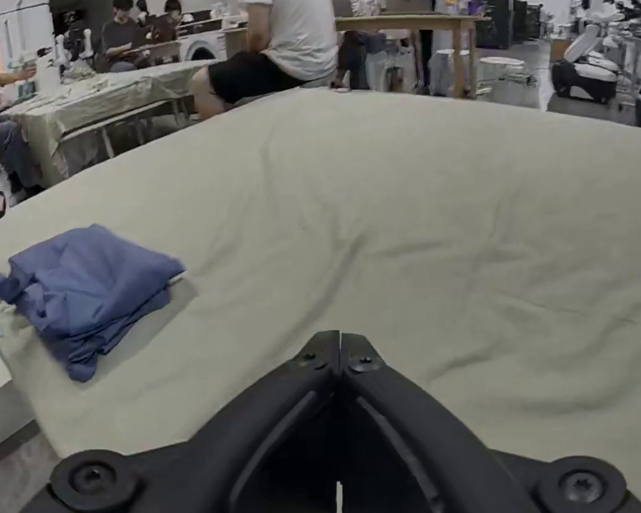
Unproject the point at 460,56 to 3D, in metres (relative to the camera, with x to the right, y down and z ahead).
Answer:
(0.722, -1.005, 1.510)

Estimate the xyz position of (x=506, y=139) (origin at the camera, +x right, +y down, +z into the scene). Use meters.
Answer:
(0.404, -0.241, 0.663)

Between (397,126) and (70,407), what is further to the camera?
(397,126)

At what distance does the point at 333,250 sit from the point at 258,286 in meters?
0.099

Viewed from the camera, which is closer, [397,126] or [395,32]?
[397,126]

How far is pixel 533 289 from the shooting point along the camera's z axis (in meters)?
0.324

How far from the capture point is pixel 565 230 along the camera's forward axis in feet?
1.275

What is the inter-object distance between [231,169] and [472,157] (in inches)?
18.20

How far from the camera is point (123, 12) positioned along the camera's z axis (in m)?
2.742

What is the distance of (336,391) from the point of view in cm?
9.4

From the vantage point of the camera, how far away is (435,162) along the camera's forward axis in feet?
1.955

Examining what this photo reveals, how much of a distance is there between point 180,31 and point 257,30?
164.8cm

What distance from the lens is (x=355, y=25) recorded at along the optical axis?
5.479 ft

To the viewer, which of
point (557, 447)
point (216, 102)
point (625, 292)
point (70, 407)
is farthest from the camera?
point (216, 102)

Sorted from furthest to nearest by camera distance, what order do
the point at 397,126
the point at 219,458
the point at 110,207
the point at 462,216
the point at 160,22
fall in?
the point at 160,22 > the point at 397,126 > the point at 110,207 > the point at 462,216 > the point at 219,458

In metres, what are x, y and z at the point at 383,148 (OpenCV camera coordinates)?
(0.125, -0.213, 0.671)

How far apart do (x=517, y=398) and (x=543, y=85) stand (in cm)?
419.0

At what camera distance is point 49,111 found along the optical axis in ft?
3.822

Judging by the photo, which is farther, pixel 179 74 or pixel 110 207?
pixel 179 74

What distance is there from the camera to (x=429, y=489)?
0.059 meters

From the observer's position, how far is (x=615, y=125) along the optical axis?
0.700m

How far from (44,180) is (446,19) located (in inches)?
87.10

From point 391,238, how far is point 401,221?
0.043 metres
